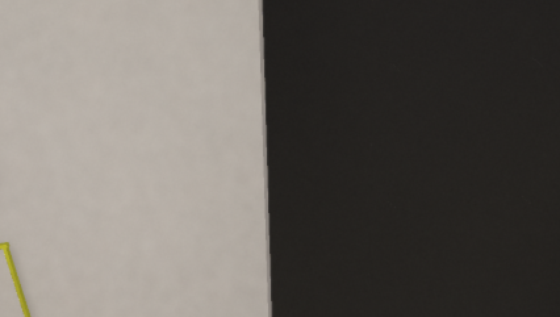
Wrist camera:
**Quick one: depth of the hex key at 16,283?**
It's 13.3 inches away.

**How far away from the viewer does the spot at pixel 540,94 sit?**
It's about 48.9 inches away.

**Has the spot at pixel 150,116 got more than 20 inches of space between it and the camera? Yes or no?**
no

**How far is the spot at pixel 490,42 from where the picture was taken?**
It's about 48.0 inches away.

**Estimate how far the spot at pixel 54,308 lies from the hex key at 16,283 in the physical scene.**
That's roughly 1.0 inches.

